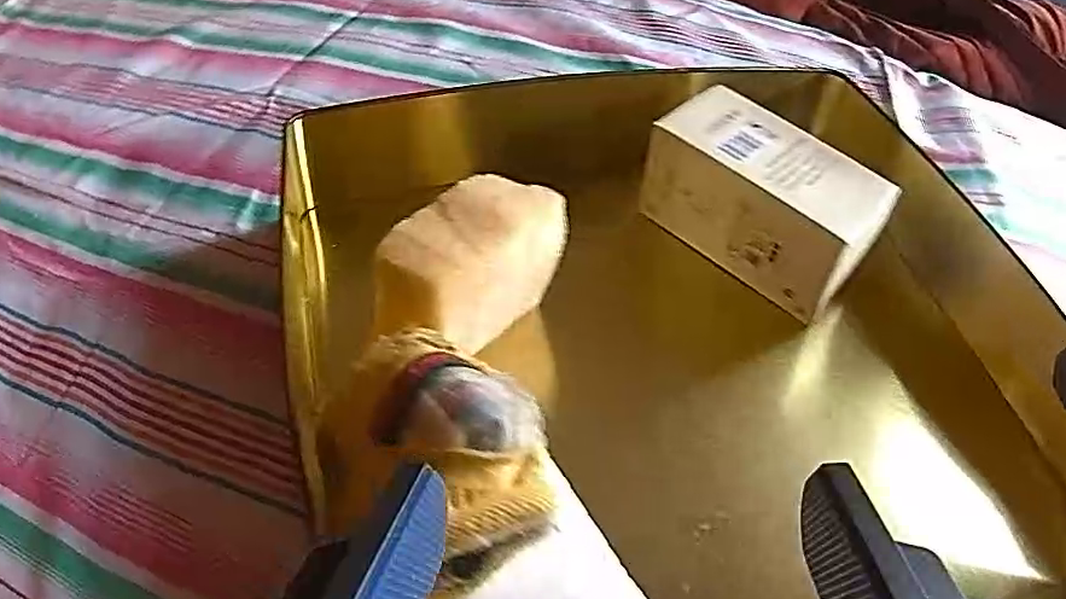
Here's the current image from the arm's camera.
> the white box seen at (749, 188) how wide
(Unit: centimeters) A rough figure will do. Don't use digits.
Seven centimetres
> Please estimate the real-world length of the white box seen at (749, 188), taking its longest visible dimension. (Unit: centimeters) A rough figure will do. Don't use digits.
Ten centimetres
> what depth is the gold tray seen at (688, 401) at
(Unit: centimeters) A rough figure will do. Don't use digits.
Twenty-eight centimetres
